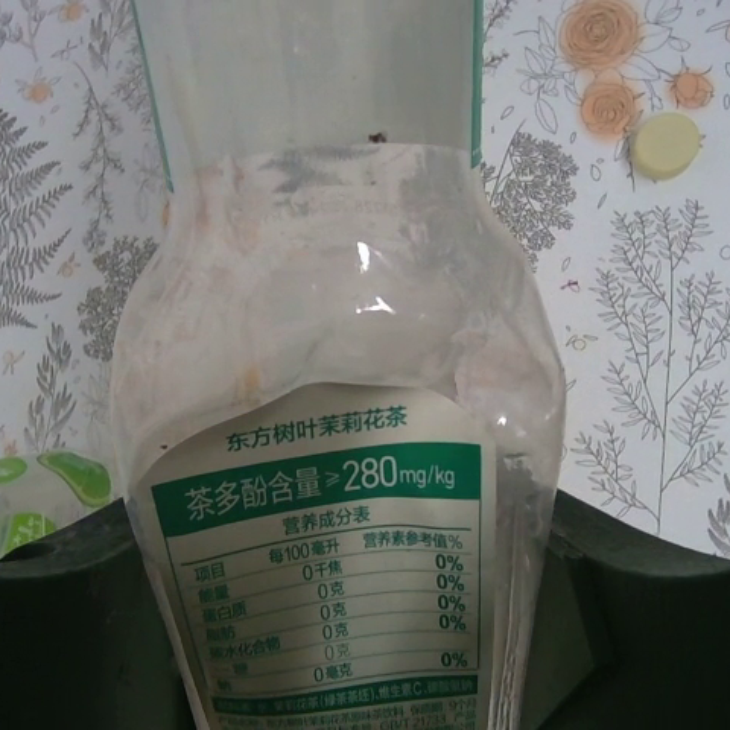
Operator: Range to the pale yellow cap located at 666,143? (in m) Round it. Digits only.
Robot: 0.29
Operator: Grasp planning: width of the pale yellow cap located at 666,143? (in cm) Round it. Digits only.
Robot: 3
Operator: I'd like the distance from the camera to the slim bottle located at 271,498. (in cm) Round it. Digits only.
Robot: 7
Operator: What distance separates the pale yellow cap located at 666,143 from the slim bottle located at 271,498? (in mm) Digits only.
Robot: 302
